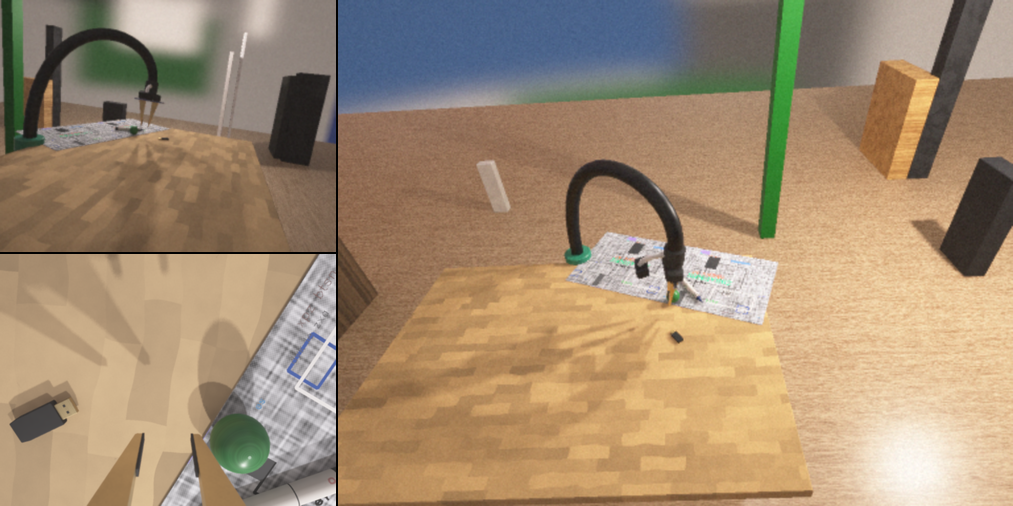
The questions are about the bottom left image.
What would it take, sideways and vertically, for the arm to point at the ball at (240, 443)? (in cm) -> Right: 4.4 centimeters, then down: 1.3 centimeters
How far sideways must you move the gripper to be aligned with the marker at (297, 491)? (in cm) -> Right: 9.9 centimeters
In the wrist image, what vertical offset does the marker at (297, 491) have from the end effector's pointing axis? (in cm) -> Down: 6.8 centimeters
how far is the USB stick at (43, 419) off the gripper centerline, left or right? (in cm) -> Left: 8.8 centimeters
Please estimate how far the USB stick at (43, 419) lies ahead of the gripper tips along its pointing axis. (in cm) -> 3.6 centimeters
How far does the TCP still need to travel forward to reach the level of the marker at (297, 491)? (in cm) -> 3.0 centimeters
How much further along its pointing direction must the tool tip go to reach the level of the ball at (240, 443)? (in cm) -> 1.1 centimeters
